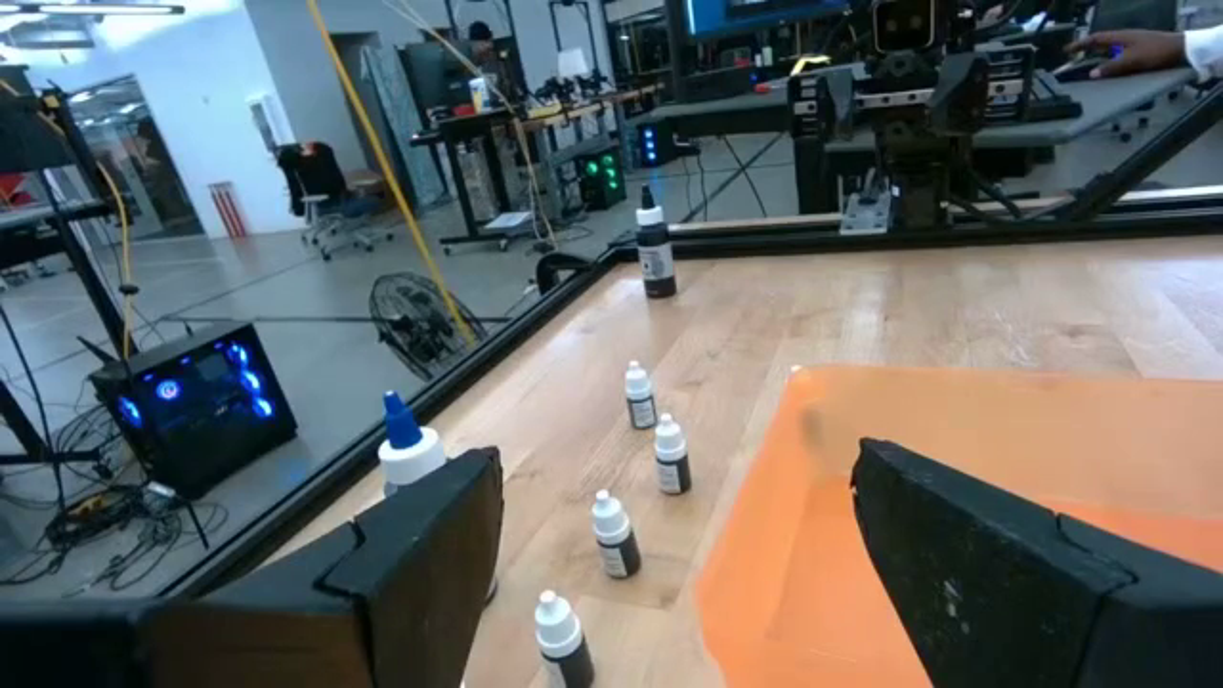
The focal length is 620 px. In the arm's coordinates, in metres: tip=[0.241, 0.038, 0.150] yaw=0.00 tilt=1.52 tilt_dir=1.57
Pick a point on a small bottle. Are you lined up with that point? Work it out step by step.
Small bottle: at (669, 432)
Going straight down, the gripper lands: below the picture
Offset right in the picture ≈ 0.001 m
Offset up in the picture ≈ 0.216 m
Picture right, in the arm's axes = (cos(yaw), sin(yaw)) = (cos(0.00), sin(0.00)) = (1.000, 0.000)
Picture up, in the arm's axes = (-sin(yaw), cos(yaw)) = (0.000, 1.000)
Move = offset right × picture right + offset up × picture up = 0.001 × (1.000, 0.000) + 0.216 × (0.000, 1.000) = (0.001, 0.216) m
New position = tip + move = (0.241, 0.038) + (0.001, 0.216) = (0.242, 0.254) m
Length of the move = √(0.001² + 0.216²) = 0.216 m
Lined up (within 0.02 m)? 0.216 ≥ 0.02, so no
